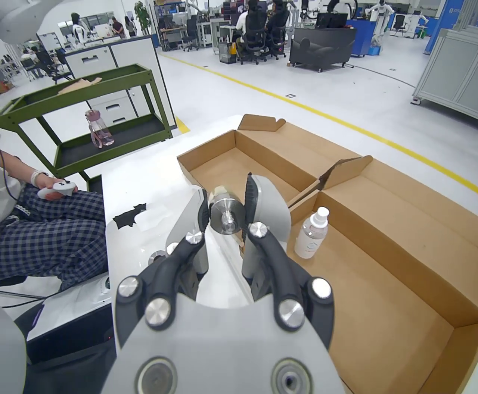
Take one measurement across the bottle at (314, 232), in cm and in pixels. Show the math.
Real size ≈ 4.1 cm
Opposite edges: (301, 226), (324, 238)
Apparent size = √((324 - 301)² + (238 - 226)²) = 26 px
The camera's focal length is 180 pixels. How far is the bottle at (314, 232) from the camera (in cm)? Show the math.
Depth = focal length × real size / apparent size = 180 × 4.1 / 26 = 28.4 cm
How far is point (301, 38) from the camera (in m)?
3.086
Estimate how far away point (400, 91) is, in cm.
237.5
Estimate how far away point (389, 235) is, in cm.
29.0
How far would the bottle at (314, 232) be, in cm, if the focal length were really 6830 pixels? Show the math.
Depth = focal length × real size / apparent size = 6830 × 4.1 / 26 = 1077.0 cm
